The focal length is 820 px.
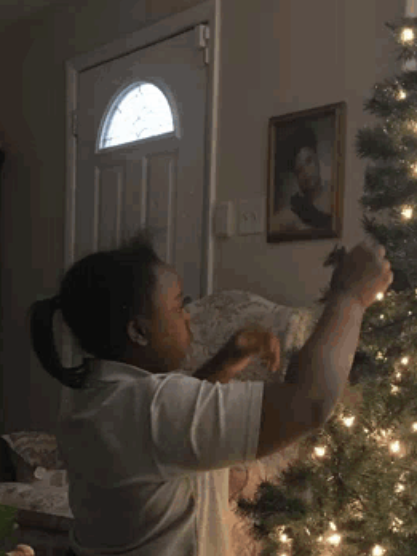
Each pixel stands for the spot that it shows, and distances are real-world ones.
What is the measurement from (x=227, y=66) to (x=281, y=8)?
0.33 m

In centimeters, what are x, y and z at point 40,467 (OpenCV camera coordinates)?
(-59, 67, 287)

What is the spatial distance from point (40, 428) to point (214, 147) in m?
1.78

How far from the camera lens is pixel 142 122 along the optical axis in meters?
3.77

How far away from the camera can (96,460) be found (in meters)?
1.20

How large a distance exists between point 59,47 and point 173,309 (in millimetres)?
3273

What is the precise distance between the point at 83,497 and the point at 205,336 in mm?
1478

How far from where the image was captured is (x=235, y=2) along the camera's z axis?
333cm

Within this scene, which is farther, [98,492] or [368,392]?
[368,392]

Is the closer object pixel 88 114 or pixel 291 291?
pixel 291 291

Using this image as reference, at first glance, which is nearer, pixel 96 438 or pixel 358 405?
pixel 96 438

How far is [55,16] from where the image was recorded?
437 cm

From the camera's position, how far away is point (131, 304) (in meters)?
1.32

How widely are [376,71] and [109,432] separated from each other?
1922 mm

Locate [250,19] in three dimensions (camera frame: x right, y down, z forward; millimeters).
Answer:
(161, -975, 3261)

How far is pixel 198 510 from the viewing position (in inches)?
49.1

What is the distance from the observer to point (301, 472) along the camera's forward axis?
165 cm

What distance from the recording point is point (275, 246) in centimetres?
302

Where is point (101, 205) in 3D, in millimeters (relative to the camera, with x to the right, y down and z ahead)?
(-501, -336, 3962)

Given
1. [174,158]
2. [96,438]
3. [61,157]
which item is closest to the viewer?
[96,438]

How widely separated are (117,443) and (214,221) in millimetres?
2185

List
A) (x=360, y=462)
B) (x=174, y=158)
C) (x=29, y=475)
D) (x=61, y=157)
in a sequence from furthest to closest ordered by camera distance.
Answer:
1. (x=61, y=157)
2. (x=174, y=158)
3. (x=29, y=475)
4. (x=360, y=462)

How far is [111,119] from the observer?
3.96 meters
